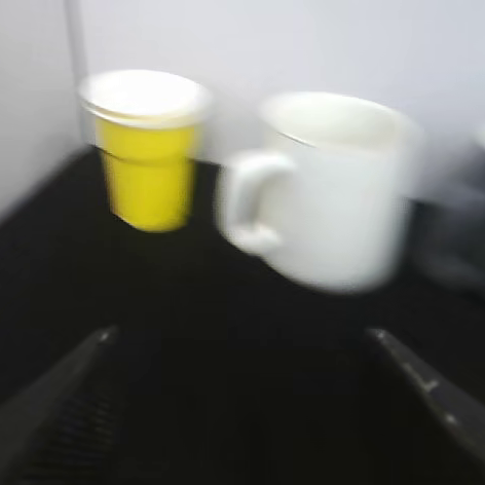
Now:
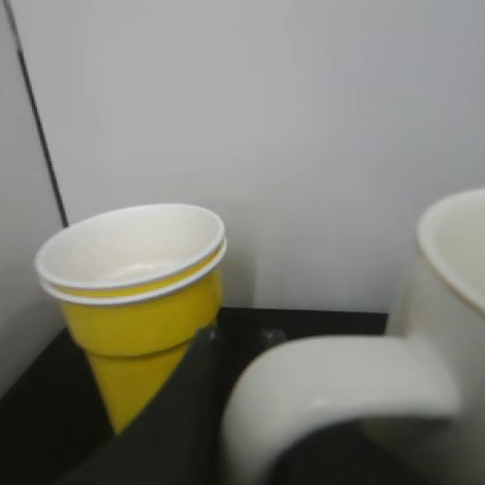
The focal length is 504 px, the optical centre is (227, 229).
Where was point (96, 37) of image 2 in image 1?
out of view
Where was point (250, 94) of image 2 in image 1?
out of view
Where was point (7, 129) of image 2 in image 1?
out of view
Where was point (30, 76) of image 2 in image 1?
out of view
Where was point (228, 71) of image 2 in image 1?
out of view
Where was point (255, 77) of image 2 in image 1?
out of view
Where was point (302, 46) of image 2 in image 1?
out of view
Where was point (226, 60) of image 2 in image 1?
out of view
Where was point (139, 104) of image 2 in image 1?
out of view
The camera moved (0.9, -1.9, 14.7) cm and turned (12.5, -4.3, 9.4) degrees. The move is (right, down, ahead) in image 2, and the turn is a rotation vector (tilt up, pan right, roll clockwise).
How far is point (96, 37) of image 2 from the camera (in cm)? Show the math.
Match in image 1: out of view, so can't triangulate
Estimated depth ≈ 31.3 cm
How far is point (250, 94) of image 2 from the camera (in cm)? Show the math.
Match in image 1: out of view, so can't triangulate
Estimated depth ≈ 30.4 cm
